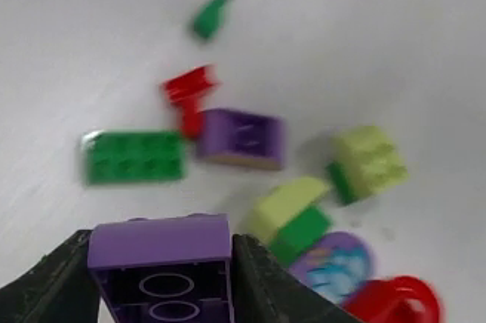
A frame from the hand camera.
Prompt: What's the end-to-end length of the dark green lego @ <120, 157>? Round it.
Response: 0.06m.

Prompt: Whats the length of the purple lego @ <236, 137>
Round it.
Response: 0.05m.

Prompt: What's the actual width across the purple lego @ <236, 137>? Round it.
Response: 0.03m.

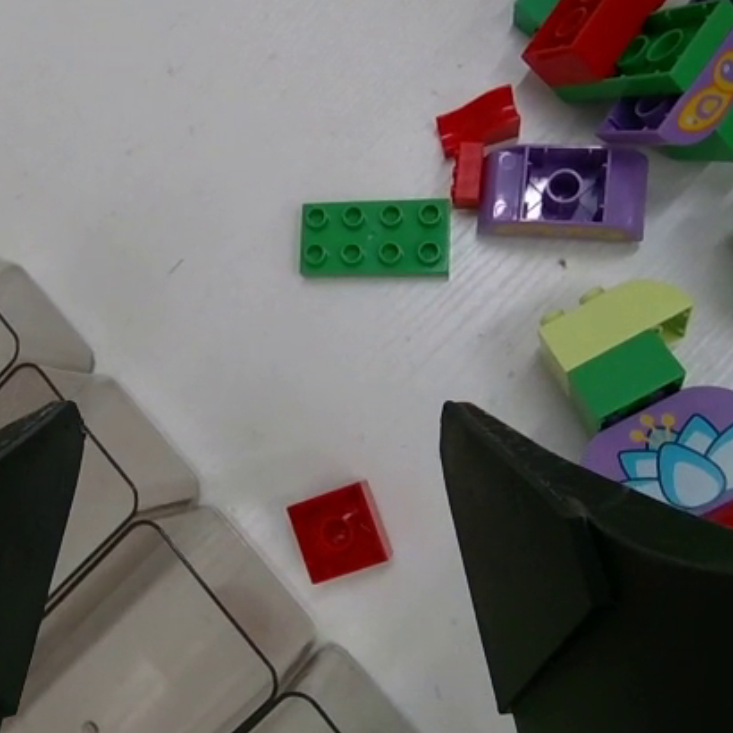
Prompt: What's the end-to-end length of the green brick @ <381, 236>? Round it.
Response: 0.06m.

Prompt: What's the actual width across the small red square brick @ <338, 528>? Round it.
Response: 0.03m.

